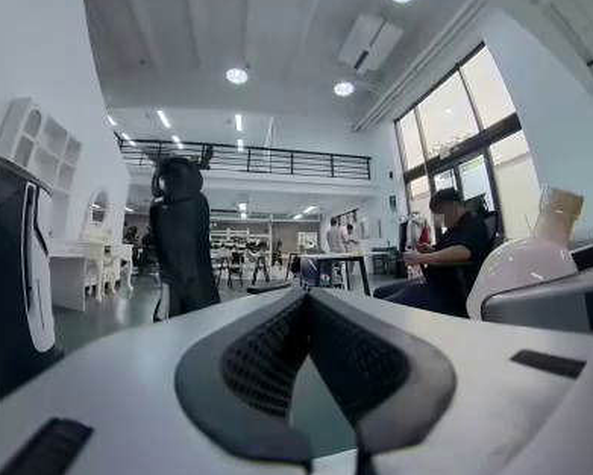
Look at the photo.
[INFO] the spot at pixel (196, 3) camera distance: 3.16 metres
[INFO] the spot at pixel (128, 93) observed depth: 4.83 metres
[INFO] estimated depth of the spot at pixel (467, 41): 2.83 metres
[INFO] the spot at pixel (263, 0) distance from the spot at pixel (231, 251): 6.19 metres
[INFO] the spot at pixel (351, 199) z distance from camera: 6.97 metres
